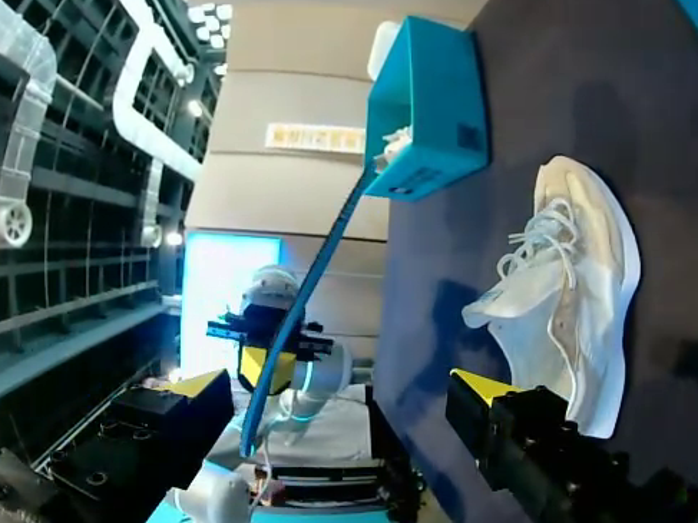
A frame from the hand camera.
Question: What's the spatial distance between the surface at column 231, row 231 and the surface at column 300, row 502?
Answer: 242.9 centimetres.

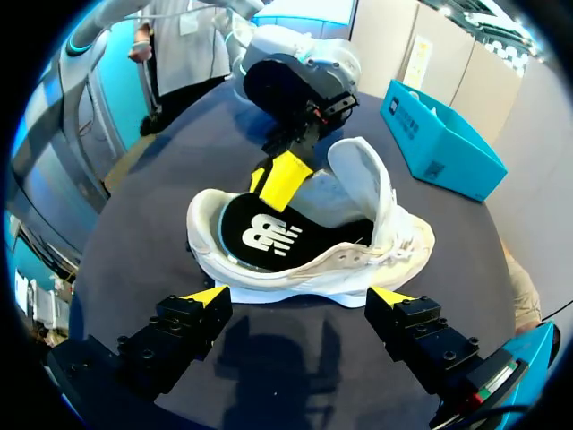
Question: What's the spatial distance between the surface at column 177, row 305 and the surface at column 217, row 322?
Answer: 2.5 centimetres.

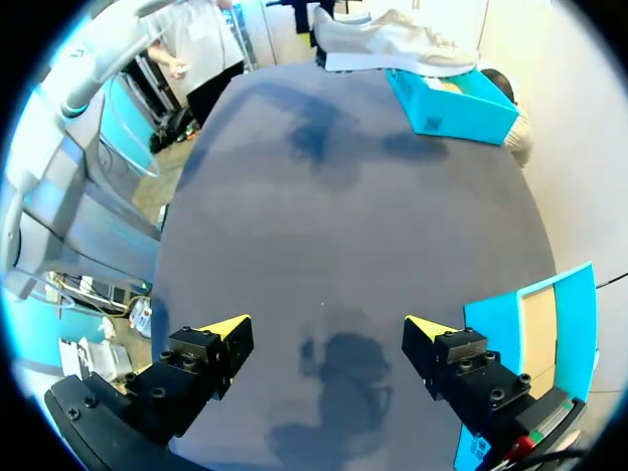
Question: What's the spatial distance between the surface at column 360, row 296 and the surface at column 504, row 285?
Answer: 29.5 centimetres.

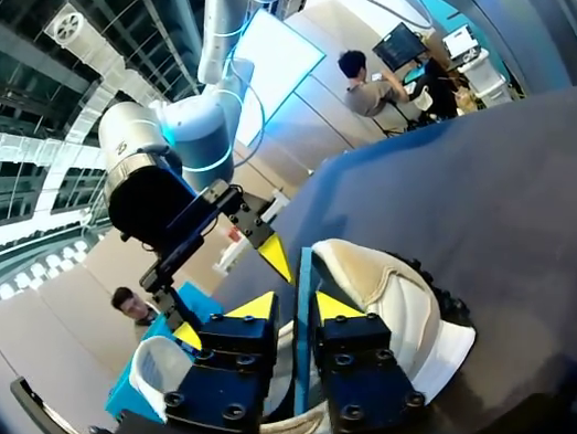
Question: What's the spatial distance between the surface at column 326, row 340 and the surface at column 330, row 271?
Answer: 4.5 centimetres.

